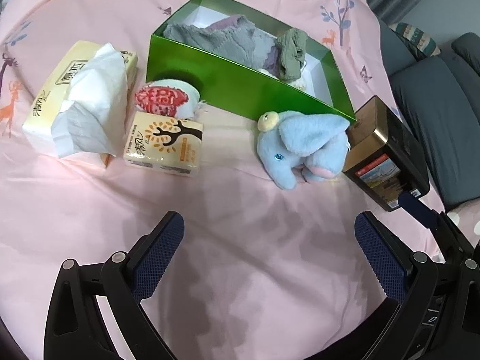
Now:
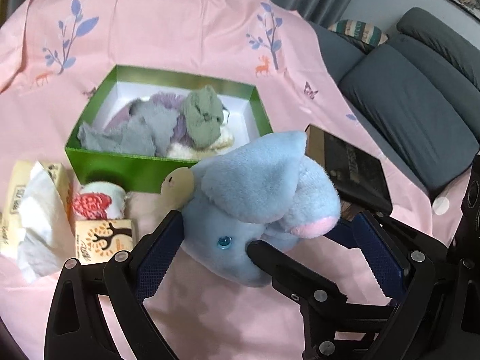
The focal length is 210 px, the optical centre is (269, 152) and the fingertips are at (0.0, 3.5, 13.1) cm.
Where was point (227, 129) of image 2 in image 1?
[303, 77]
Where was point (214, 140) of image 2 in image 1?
[296, 79]
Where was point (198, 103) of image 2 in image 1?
[296, 40]
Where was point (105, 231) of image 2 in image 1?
[172, 127]
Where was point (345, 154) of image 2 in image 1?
[401, 130]
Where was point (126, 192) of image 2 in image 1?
[199, 99]
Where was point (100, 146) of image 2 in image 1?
[196, 43]
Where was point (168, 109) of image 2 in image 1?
[265, 36]
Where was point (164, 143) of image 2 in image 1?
[258, 63]
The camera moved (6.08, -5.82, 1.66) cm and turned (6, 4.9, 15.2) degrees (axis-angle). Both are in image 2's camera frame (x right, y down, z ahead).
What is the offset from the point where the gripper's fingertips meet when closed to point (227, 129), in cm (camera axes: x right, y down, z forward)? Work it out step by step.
In image 1: (303, 77)
Lens distortion: small
Without the rotation = (303, 77) rotated by (-6, -4.9, -15.2) degrees = (267, 97)
Disparity in x = 267 - 227 = 40 px
Pixels from centre = 267 - 269 = -2 px
Depth = (focal length * move right - pixels from centre * move ahead) / disparity = (210 * 6.08 - (-2) * 1.66) / 40 = (1276.8 - (-3.32)) / 40 = 1280.12 / 40 = 32.0 cm
Right of the camera = (x - centre x) * depth / focal length = (227 - 269) * 32.0 / 210 = -6.4 cm
Down from the camera = (y - centre y) * depth / focal length = (129 - 152) * 32.0 / 210 = -3.5 cm
From the fingertips = (right, down, depth) - fingertips = (-6.4, -3.5, 32.0) - (0.0, 3.5, 13.1) = (-6.4, -7.0, 18.9) cm
Is that point where the fingertips would close? no
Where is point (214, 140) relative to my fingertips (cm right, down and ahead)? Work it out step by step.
In image 1: (296, 79)
Lens distortion: small
Without the rotation = (296, 79) rotated by (-6, -4.9, -15.2) degrees = (261, 101)
Disparity in x = 261 - 214 = 47 px
Pixels from centre = 261 - 269 = -8 px
Depth = (focal length * move right - pixels from centre * move ahead) / disparity = (210 * 6.08 - (-8) * 1.66) / 47 = (1276.8 - (-13.28)) / 47 = 1290.08 / 47 = 27.4 cm
Right of the camera ~ -7.5 cm
Down from the camera ~ -1.6 cm
From the fingertips = (right, down, depth) - fingertips = (-7.5, -1.6, 27.4) - (0.0, 3.5, 13.1) = (-7.5, -5.1, 14.3) cm
Is that point where the fingertips would close? no
